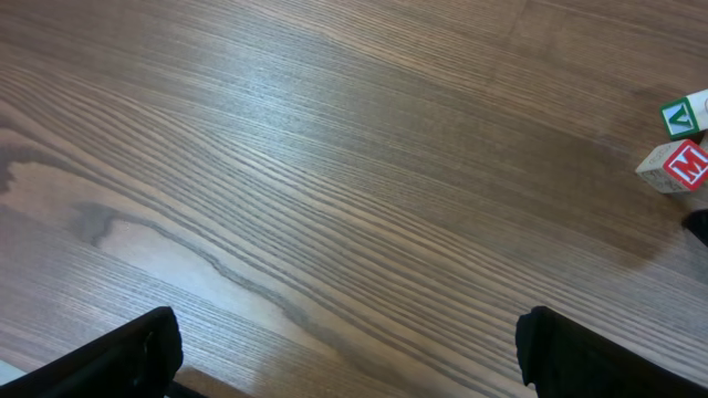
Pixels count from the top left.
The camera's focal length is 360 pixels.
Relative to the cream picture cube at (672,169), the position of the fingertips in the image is lower.
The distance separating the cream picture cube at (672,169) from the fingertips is 30.9 cm.
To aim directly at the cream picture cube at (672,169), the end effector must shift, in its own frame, down.
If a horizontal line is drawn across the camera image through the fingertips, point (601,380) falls below it.
